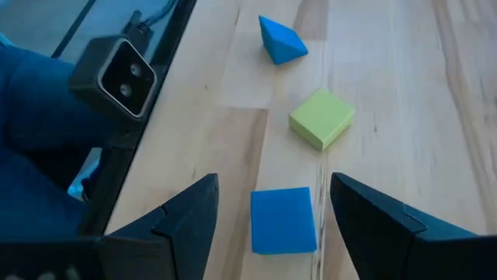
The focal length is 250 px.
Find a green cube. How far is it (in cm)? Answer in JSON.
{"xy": [321, 117], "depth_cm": 16.1}
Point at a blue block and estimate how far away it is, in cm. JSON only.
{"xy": [283, 230], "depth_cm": 12.4}
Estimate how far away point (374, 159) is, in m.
0.157
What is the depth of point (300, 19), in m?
0.223
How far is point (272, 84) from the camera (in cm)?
19.6
